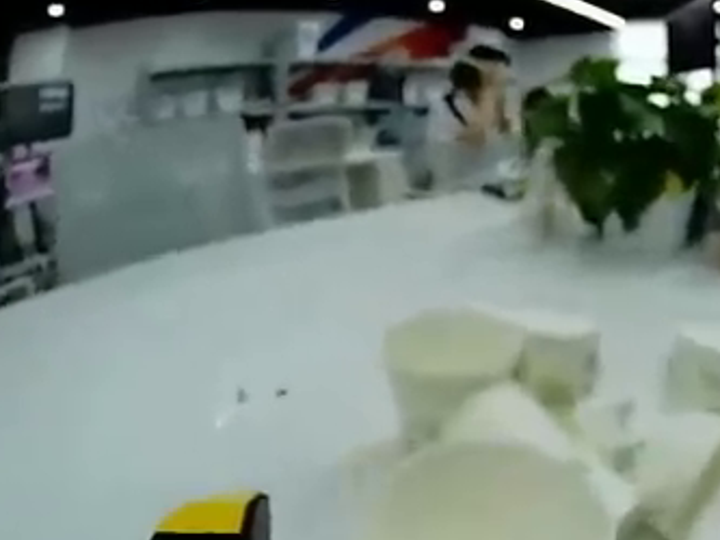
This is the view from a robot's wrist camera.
Check whether the distance from the camera to point (280, 309) is below 30 centimeters. (Y/N) Answer: N
Which is the more distant of point (191, 61) and point (245, 450)? Answer: point (191, 61)
Is point (682, 275) more than 80 centimeters from where the picture was taken? (Y/N) Answer: N
How far is point (446, 35) from where the picture was taken? No need to be exact. Answer: 555 centimeters
From where the camera is, is point (163, 230) the more distant one compared to point (260, 122)? (Y/N) Answer: N
How far are point (163, 230) and point (446, 35) from each other? No need to be exact. Answer: 578 centimeters
